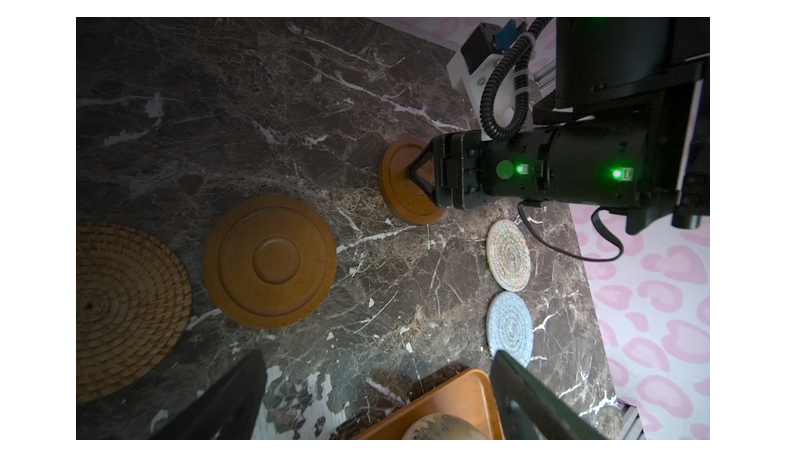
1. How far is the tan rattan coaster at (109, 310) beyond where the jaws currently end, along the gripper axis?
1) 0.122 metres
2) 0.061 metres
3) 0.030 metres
2
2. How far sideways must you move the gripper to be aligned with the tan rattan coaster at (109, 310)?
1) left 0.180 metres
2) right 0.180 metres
1
